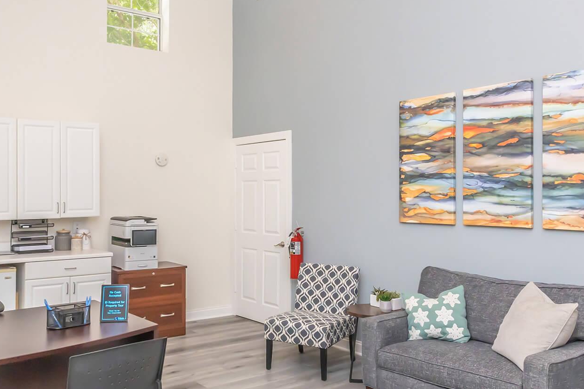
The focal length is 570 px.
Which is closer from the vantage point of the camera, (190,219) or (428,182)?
(428,182)

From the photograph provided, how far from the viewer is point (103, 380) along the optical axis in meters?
2.30

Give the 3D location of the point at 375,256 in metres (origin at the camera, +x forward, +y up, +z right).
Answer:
(5.10, -0.55, 0.74)

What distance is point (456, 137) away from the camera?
441 cm

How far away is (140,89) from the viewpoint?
6.18 meters

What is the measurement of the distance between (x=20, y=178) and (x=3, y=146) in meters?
0.32

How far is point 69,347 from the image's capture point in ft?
8.45

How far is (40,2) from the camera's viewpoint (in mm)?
5525

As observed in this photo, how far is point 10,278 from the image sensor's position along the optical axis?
4764 millimetres

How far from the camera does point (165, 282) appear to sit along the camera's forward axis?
5655 mm

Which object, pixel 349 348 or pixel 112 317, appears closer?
pixel 112 317

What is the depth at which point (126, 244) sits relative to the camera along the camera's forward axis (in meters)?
5.51

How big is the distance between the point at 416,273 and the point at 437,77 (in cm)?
158

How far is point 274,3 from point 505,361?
4.45m

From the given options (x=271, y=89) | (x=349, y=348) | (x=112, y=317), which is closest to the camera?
(x=112, y=317)

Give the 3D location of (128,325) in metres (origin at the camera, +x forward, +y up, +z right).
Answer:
(3.04, -0.71, -0.89)

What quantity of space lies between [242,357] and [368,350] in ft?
5.10

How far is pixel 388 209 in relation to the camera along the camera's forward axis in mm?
4984

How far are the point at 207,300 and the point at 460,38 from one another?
13.0 feet

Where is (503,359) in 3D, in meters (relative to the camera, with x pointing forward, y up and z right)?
(3.39, -0.97, 1.23)

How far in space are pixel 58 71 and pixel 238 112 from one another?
2.07m

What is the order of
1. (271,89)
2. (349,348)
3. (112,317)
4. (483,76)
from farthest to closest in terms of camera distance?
(271,89) → (349,348) → (483,76) → (112,317)

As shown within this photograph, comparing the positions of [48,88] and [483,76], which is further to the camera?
[48,88]
